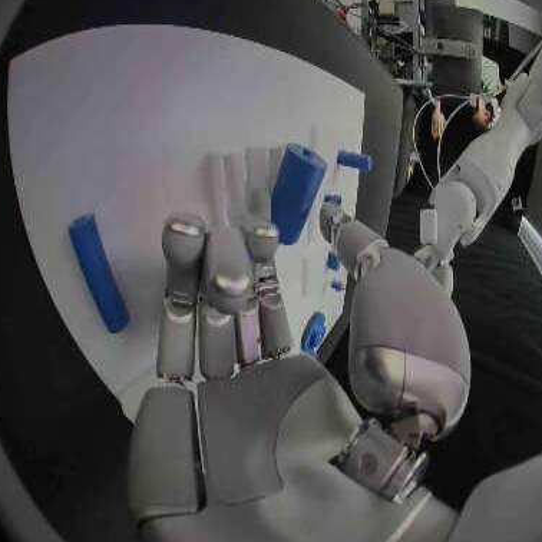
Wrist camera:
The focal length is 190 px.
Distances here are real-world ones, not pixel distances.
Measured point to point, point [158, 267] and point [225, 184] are 0.063 metres apart.
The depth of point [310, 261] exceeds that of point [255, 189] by 0.102 metres.
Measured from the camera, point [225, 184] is 0.129 metres away.
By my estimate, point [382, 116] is 0.323 metres from the camera.
